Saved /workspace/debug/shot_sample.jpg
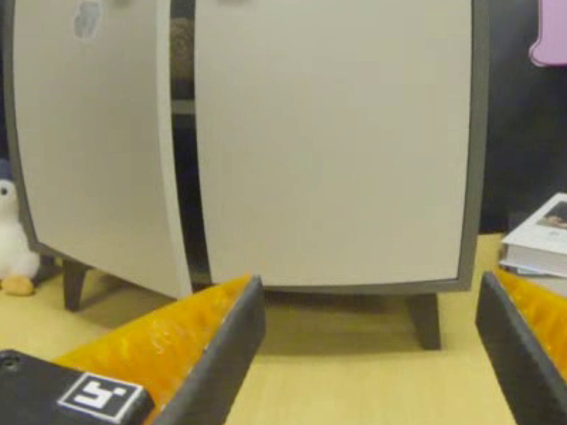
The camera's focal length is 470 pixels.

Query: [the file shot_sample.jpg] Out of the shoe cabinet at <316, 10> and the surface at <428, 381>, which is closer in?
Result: It looks like the shoe cabinet at <316, 10> is nearer.
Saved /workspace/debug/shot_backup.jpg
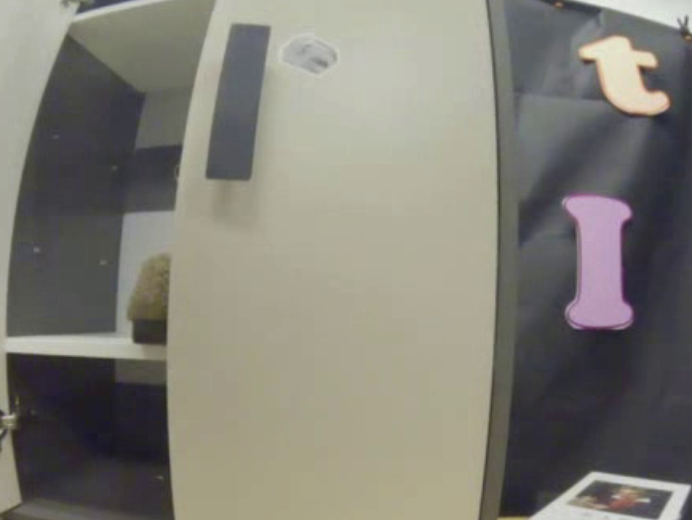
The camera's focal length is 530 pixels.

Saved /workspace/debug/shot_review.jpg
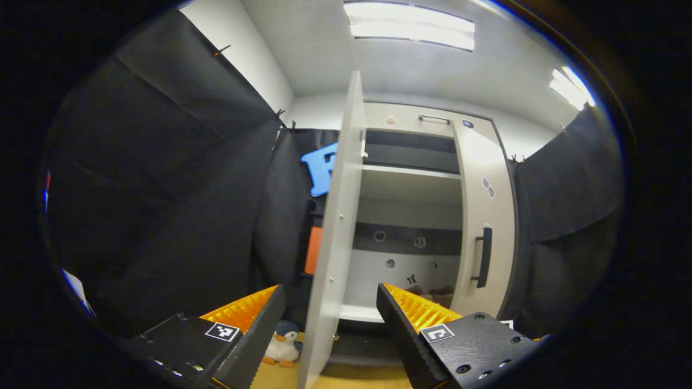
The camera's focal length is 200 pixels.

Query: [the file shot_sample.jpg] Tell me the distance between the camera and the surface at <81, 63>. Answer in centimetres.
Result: The surface at <81, 63> sits about 36.0 cm away.
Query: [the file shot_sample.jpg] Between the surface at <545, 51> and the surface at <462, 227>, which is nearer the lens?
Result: Going with the surface at <462, 227>.
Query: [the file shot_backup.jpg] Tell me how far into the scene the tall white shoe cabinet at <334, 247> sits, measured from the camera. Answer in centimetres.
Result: The camera is 39.2 cm from the tall white shoe cabinet at <334, 247>.
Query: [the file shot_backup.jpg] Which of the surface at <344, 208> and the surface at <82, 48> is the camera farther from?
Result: Probably the surface at <82, 48>.
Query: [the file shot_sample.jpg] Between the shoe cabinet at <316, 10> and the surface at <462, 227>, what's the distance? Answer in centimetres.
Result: Around 27.3 cm, point to point.
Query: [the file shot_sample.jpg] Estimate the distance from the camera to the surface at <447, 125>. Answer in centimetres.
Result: About 38.5 cm from the camera.
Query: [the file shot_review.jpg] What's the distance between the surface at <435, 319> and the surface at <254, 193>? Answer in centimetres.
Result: Straight line: 105.0 cm.
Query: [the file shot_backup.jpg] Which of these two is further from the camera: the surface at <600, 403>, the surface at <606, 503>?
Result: The surface at <600, 403> is the farther one.
